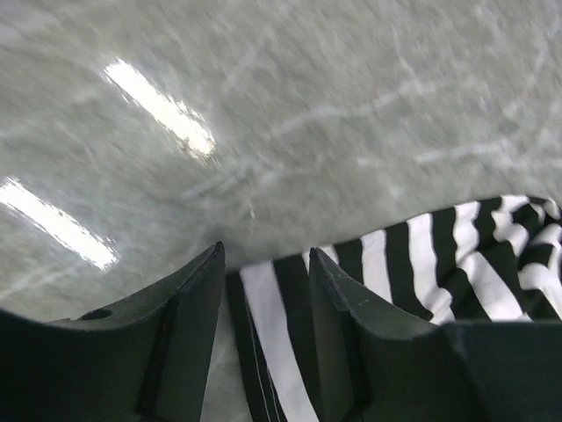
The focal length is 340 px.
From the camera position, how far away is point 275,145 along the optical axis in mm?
195

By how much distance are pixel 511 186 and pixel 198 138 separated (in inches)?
9.05

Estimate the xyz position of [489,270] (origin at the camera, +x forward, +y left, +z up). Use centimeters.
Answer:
(24.0, -14.8, -4.0)

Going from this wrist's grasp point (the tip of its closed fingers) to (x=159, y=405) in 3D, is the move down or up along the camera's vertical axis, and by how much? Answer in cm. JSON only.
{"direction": "down", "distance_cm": 2.5}

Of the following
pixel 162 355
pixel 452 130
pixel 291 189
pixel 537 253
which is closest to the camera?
pixel 162 355

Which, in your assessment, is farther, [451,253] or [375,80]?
[451,253]

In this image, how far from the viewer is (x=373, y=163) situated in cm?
21.6

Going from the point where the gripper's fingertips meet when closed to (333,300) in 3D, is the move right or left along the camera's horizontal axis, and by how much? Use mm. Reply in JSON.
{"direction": "right", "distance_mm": 20}

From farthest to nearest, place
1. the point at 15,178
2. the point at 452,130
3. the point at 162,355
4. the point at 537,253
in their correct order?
the point at 537,253
the point at 452,130
the point at 15,178
the point at 162,355

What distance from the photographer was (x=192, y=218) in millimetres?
186

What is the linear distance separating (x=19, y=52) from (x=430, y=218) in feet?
0.811

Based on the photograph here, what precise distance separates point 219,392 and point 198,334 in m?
0.120

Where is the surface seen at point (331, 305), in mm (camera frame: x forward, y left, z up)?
(88, -13, -24)

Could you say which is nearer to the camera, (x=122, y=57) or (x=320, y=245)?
(x=122, y=57)

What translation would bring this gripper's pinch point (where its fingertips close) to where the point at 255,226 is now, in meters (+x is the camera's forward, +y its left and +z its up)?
(0.048, 0.008, 0.010)

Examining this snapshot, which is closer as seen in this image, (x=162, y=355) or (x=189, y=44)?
(x=162, y=355)

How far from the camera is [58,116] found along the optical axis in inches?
6.35

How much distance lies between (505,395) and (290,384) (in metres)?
0.203

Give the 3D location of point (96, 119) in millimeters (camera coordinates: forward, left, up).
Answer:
(166, 90, 46)

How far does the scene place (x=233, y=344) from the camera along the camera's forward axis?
0.201 meters

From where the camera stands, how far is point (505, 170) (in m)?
0.251

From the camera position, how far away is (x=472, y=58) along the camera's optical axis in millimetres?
231

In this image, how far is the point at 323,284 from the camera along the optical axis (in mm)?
103

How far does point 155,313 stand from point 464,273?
22.7 centimetres

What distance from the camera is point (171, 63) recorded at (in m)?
0.174

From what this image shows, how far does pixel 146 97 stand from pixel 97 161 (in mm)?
40

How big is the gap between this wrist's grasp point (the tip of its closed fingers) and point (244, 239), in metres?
0.049
